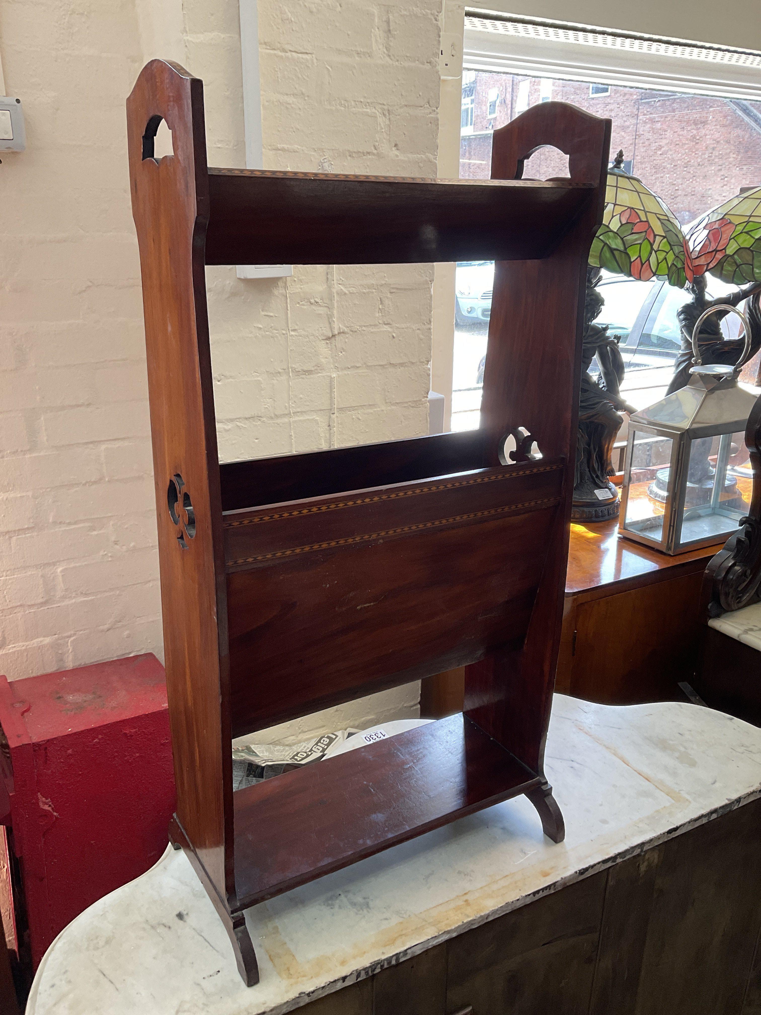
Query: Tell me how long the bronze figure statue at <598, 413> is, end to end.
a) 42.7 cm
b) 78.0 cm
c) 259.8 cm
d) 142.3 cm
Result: a
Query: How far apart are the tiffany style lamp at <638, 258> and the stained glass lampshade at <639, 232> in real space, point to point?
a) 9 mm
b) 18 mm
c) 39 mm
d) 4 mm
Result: c
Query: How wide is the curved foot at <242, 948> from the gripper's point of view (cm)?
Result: 2.2 cm.
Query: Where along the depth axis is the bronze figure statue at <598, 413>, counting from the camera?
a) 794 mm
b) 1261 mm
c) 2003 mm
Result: c
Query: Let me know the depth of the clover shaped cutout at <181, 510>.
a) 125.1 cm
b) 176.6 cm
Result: a
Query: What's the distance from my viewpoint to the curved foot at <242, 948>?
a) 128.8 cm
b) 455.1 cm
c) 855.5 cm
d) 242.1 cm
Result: a
